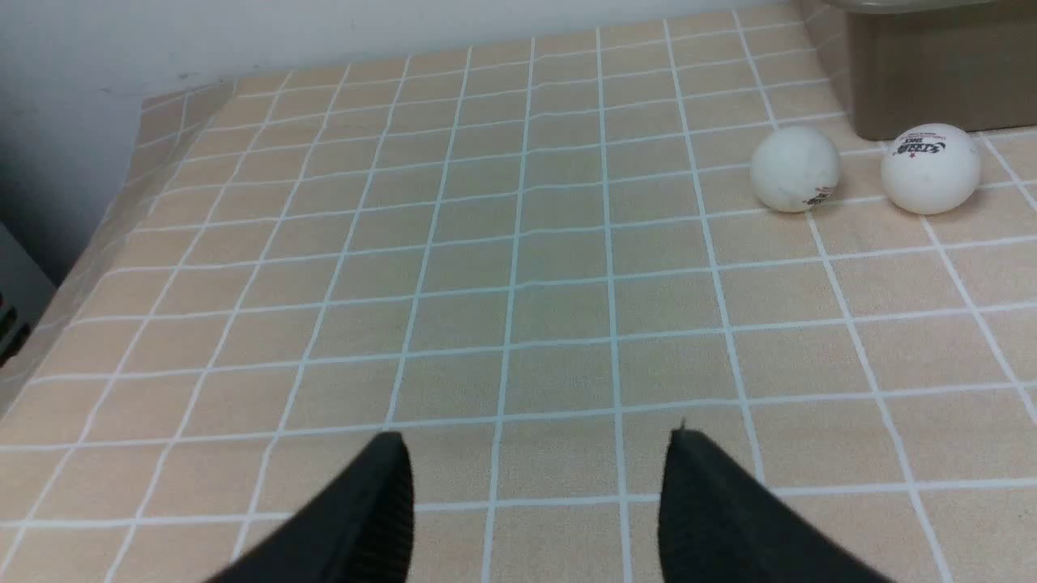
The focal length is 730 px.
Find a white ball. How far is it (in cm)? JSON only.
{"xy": [930, 163], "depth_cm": 31.3}
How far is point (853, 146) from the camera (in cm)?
38.8
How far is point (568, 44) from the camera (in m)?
0.529
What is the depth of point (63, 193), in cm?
71.0
